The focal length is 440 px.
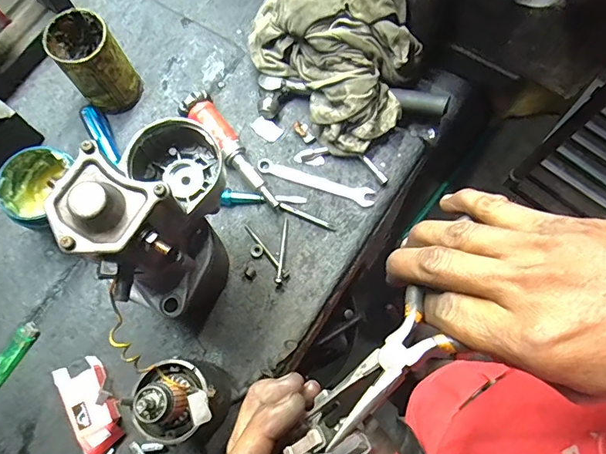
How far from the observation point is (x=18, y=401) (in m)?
0.52

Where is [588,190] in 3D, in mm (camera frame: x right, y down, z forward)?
(823, -105, 1279)

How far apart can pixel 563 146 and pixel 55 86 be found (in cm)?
131.6

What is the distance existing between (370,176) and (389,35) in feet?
0.56

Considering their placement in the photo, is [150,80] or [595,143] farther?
[595,143]

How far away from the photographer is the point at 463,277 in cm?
21.4

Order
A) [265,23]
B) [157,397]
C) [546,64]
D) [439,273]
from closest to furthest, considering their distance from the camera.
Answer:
[439,273]
[157,397]
[546,64]
[265,23]

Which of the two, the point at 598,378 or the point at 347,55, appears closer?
the point at 598,378

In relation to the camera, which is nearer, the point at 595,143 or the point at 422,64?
the point at 422,64

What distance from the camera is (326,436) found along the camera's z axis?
223mm

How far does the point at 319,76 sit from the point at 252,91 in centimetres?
11.3

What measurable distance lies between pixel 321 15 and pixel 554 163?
1066 mm

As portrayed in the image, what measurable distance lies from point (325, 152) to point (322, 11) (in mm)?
169

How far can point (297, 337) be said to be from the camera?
0.53 m

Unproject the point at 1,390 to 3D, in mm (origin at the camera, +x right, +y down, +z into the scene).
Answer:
(-359, 195, 522)

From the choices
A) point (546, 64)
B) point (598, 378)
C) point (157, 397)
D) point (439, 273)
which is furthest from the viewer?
point (546, 64)

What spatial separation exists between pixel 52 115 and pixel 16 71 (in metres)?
0.07

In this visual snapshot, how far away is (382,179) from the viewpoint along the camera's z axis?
57.1 cm

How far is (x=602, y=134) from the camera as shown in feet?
4.39

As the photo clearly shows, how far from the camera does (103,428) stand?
48.3 cm

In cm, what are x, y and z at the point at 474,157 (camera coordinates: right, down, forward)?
(59.6, -24.2, 153.9)

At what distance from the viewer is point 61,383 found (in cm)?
49.0

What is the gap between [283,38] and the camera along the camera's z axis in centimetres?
56.8
